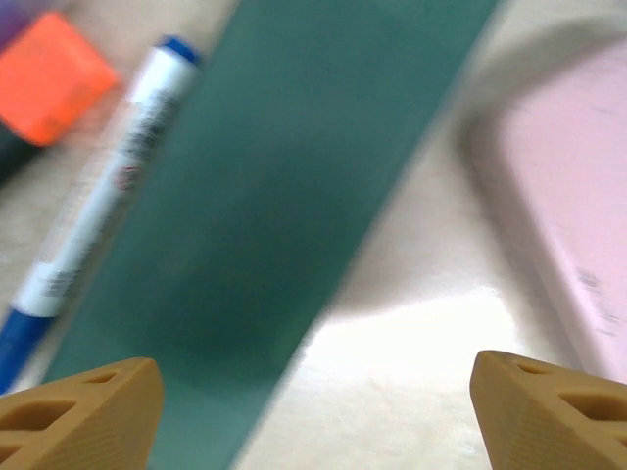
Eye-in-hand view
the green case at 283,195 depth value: 118 mm.
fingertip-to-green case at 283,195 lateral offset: 9 mm left.
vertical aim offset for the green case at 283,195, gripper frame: 30 mm up.
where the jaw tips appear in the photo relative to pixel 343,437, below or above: Above.
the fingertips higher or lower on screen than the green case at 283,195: Lower.
